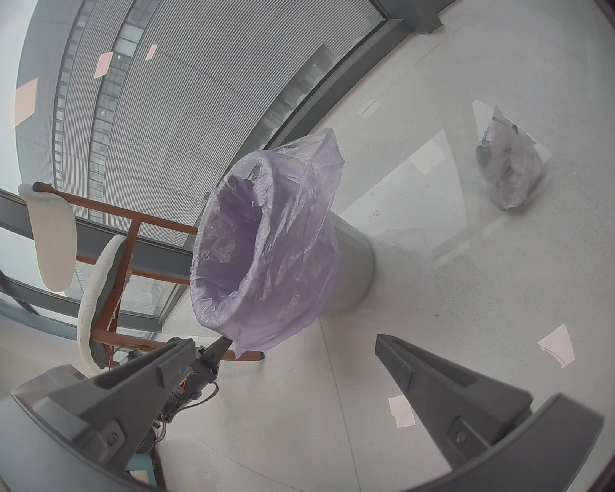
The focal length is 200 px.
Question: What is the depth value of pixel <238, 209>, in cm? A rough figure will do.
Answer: 30 centimetres

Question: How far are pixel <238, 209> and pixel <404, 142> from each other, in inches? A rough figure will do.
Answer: 13 inches

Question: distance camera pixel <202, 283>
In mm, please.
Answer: 271 millimetres

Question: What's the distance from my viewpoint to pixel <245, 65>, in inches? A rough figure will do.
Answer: 17 inches

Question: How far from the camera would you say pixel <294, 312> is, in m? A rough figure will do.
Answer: 0.16 metres

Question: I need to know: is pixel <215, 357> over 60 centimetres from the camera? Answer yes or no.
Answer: no

